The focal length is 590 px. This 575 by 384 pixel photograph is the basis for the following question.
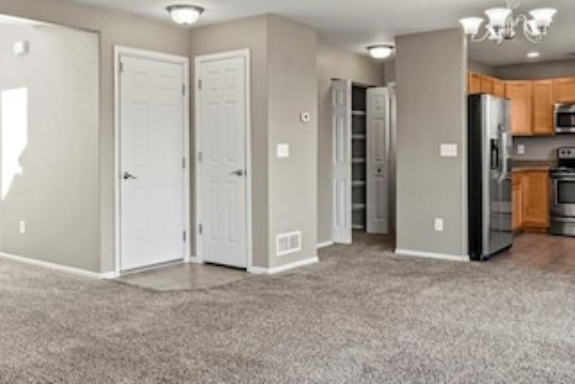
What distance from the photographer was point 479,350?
3505 millimetres

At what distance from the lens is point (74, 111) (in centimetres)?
537

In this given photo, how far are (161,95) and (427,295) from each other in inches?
122

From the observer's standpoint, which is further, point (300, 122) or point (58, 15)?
point (300, 122)

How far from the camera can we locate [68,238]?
18.2ft

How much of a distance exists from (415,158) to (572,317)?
2655 millimetres

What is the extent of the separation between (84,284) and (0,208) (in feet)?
6.28

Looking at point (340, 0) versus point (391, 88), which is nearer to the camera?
point (340, 0)

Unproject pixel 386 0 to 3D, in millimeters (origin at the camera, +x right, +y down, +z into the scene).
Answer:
(847, -1645, 5016)

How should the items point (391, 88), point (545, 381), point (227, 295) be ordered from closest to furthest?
point (545, 381), point (227, 295), point (391, 88)

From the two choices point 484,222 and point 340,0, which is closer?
point 340,0

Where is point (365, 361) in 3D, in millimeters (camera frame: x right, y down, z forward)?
(414, 906, 3308)

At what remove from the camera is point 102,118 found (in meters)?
5.22

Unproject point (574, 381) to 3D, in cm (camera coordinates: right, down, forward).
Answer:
(141, 92, 308)

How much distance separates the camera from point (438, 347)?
3.56 m

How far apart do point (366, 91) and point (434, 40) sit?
6.36 ft

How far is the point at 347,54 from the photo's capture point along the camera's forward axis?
7.70 meters

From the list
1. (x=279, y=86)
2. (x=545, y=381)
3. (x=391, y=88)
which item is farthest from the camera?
(x=391, y=88)

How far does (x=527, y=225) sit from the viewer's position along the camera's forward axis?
8.53 metres

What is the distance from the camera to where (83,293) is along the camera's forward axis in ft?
15.5

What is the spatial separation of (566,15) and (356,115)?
2.96 meters

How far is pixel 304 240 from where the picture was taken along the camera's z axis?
20.0 feet

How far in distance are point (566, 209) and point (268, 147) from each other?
15.5 ft
